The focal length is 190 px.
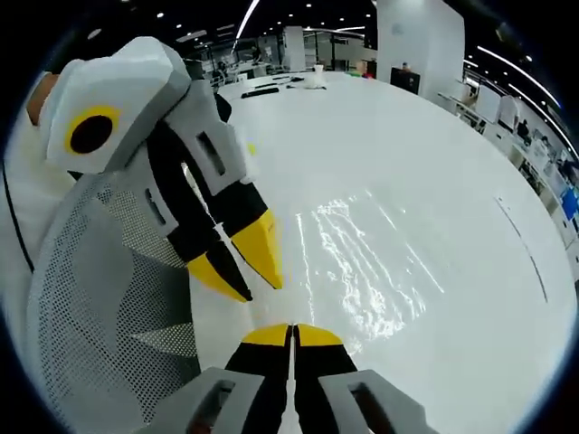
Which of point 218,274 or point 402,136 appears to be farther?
point 402,136

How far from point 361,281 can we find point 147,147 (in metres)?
0.21

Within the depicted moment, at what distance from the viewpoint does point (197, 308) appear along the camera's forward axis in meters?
0.17

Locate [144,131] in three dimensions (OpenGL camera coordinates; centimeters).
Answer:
(-8.1, 5.6, -7.2)

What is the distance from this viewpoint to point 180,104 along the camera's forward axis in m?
0.07

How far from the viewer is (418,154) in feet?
1.02

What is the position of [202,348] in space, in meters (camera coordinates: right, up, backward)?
(-0.084, -0.113, -0.144)

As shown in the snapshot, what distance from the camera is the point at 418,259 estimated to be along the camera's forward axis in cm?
18.1

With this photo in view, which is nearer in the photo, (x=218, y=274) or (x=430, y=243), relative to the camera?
(x=218, y=274)

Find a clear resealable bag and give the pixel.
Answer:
[362, 262]

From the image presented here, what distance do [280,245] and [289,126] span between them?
318 millimetres

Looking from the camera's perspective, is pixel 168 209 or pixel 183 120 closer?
pixel 183 120

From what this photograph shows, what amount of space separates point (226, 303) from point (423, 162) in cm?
40.6

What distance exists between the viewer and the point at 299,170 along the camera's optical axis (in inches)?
11.22

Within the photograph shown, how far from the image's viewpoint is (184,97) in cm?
7.0

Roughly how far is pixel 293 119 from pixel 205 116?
411 millimetres

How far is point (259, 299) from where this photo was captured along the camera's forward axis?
0.17 meters

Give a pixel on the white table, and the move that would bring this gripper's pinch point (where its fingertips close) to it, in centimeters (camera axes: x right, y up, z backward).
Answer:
(434,153), offset (32.0, 23.4, -18.9)

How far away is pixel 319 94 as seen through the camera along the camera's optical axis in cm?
58.8

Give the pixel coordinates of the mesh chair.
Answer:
[99,297]
